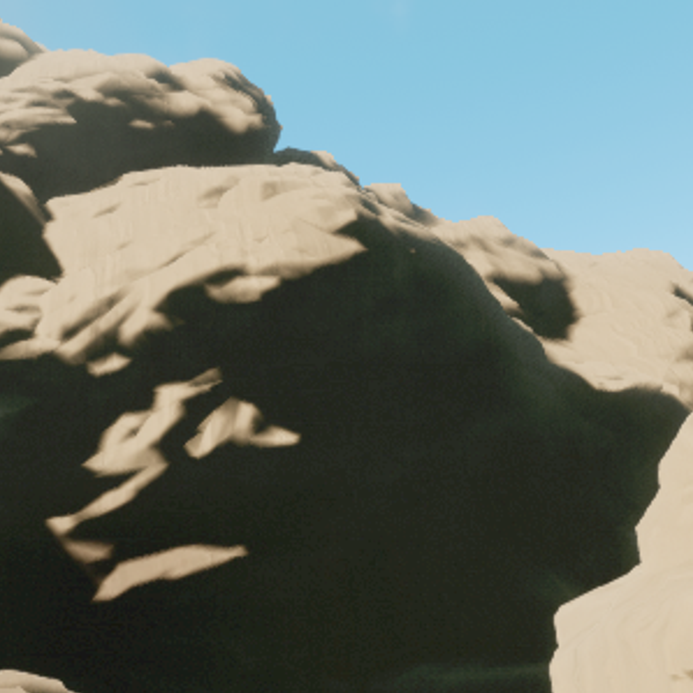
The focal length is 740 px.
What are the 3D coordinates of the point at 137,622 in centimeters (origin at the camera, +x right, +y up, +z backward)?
(-947, -1212, -3796)

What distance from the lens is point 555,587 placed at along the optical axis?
48598 millimetres

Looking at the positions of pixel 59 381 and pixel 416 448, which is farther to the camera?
pixel 416 448

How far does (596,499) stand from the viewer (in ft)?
191

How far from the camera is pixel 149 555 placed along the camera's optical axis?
129ft

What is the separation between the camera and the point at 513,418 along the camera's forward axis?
188 feet

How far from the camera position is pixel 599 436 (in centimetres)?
6193

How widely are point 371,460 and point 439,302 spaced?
1354 cm

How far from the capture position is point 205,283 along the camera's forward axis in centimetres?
4465

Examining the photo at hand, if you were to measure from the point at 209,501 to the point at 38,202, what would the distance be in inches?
1032

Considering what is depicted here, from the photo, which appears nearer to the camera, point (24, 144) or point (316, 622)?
point (316, 622)

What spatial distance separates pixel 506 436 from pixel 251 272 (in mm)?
23317

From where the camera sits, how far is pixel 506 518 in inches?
2075

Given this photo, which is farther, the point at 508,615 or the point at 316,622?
the point at 508,615

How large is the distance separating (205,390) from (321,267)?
1027cm

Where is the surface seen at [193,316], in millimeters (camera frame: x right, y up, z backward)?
(-8859, 2108, -44343)

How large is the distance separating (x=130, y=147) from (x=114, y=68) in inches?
394

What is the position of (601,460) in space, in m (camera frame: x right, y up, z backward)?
(20.47, -8.51, -61.30)

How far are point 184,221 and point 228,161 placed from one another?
22301 millimetres

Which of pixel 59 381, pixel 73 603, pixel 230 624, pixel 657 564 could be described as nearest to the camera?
pixel 657 564

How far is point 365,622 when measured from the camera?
4306cm

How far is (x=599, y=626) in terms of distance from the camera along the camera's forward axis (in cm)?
2269

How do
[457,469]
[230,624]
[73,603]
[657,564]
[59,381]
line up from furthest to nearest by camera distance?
[457,469], [59,381], [230,624], [73,603], [657,564]
